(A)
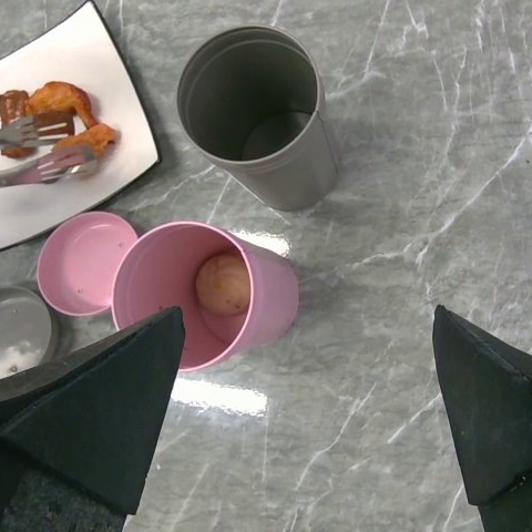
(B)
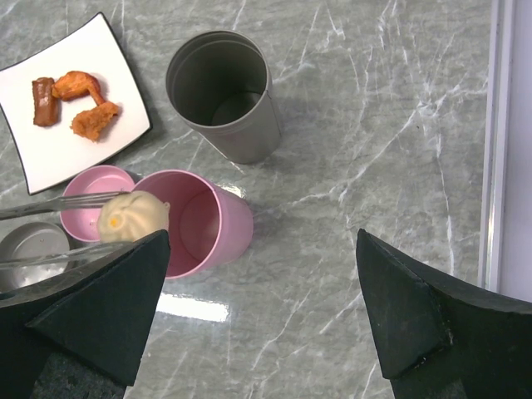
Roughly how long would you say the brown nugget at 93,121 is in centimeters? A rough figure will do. 6
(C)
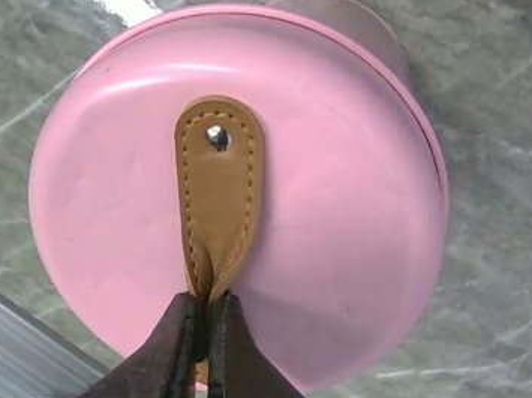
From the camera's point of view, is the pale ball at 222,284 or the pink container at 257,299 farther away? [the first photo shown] pale ball
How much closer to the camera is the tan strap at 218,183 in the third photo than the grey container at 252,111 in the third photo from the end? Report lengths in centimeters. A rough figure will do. 29
